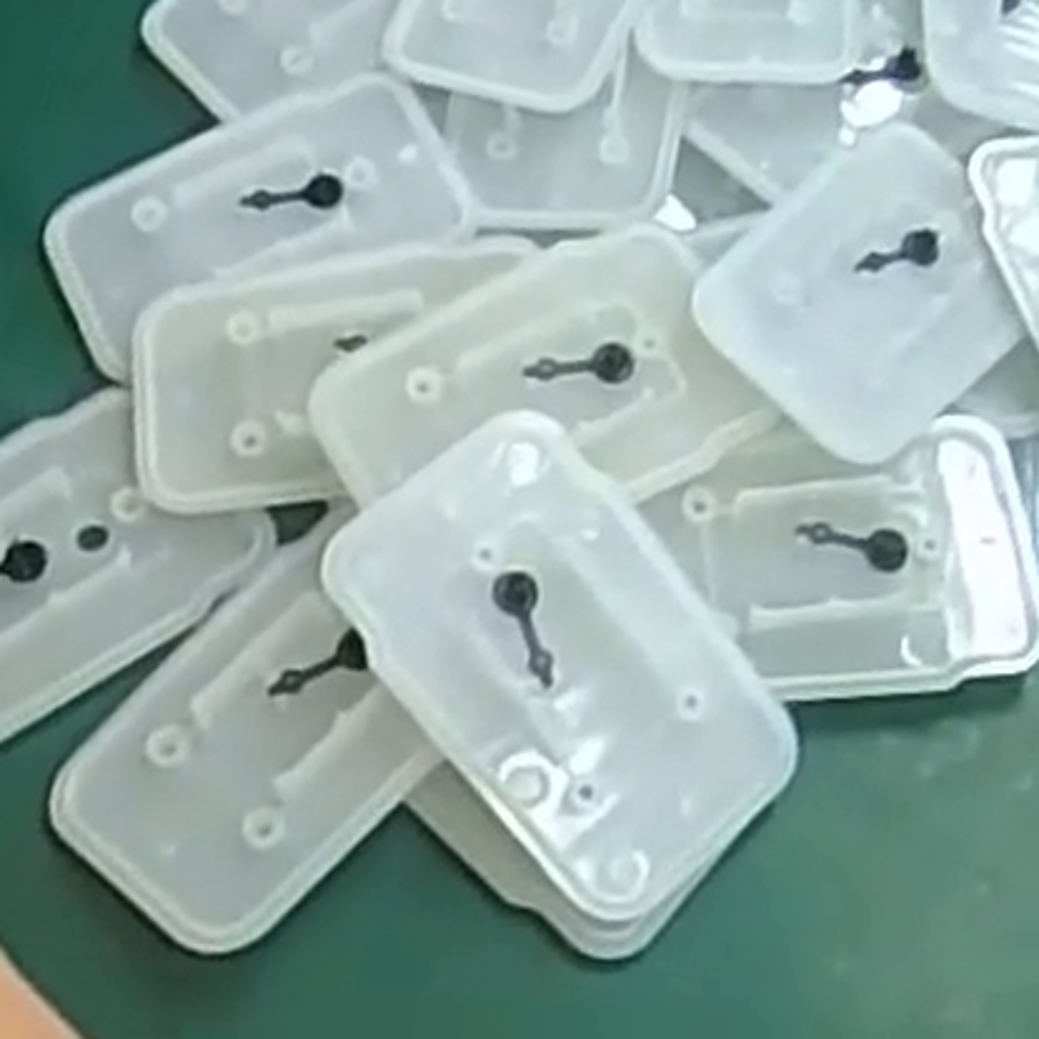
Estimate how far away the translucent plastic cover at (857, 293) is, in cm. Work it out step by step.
Edges: (740, 373), (963, 167)
Physical size ≈ 5.1 cm
Size in the image = √((963 − 740)² + (373 − 167)²) = 304 px
Focal length ≈ 1960 px
Distance = focal length × physical size ÷ size in the image = 1960 × 5.1 ÷ 304 = 32.9 cm
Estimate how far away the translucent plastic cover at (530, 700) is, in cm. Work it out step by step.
Edges: (410, 477), (716, 860)
Physical size ≈ 7.2 cm
Size in the image = √((716 − 410)² + (860 − 477)²) = 490 px
Distance = focal length × physical size ÷ size in the image = 1960 × 7.2 ÷ 490 = 28.8 cm
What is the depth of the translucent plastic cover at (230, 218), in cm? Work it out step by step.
Edges: (63, 296), (439, 132)
Physical size ≈ 7.1 cm
Size in the image = √((439 − 63)² + (296 − 132)²) = 410 px
Distance = focal length × physical size ÷ size in the image = 1960 × 7.1 ÷ 410 = 33.9 cm
